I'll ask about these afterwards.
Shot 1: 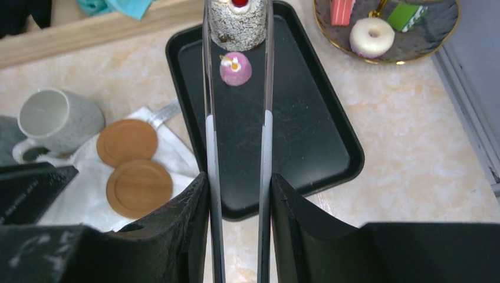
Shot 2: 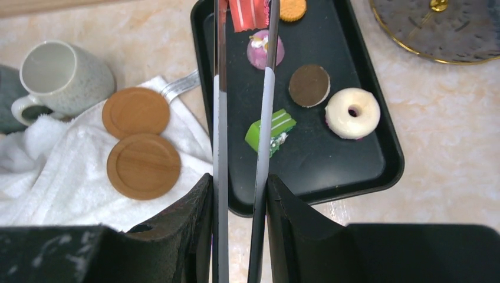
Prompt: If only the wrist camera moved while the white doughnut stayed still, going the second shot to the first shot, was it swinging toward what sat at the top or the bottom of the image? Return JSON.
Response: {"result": "the bottom"}

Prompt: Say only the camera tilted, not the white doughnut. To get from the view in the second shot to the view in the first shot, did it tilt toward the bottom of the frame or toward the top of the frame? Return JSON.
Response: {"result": "toward the bottom of the frame"}

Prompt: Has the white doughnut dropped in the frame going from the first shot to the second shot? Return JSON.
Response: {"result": "yes"}

